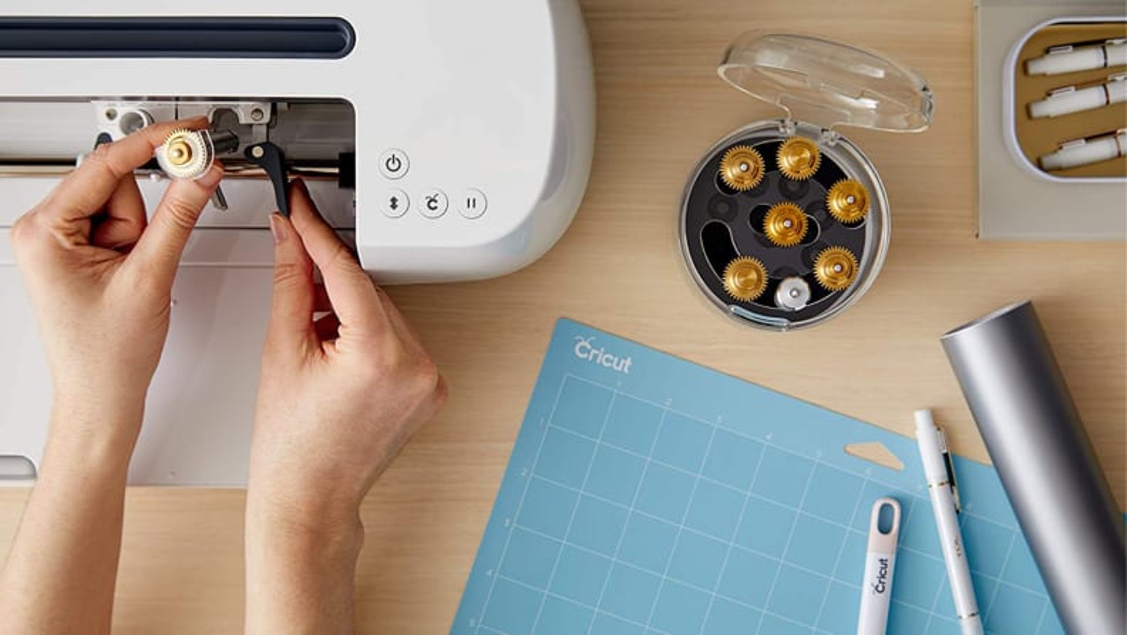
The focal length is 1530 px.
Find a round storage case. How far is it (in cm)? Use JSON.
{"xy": [796, 181], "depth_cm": 70.3}
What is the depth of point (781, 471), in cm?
72.4
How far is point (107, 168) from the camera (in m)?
0.618
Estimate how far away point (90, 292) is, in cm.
64.3
